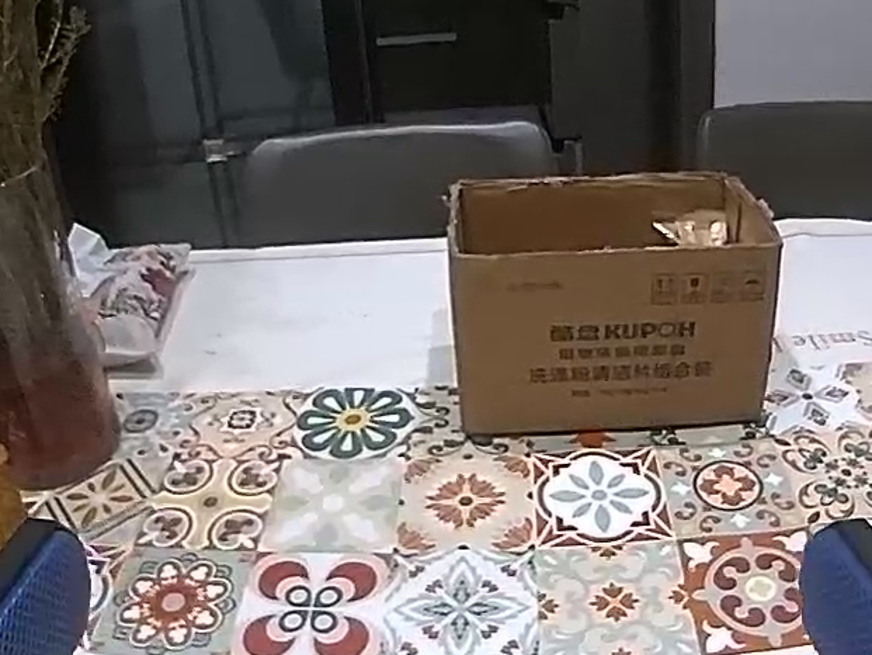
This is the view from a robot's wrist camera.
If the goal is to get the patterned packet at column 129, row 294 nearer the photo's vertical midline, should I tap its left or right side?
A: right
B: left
B
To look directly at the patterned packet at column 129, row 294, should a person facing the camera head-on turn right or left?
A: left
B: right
B
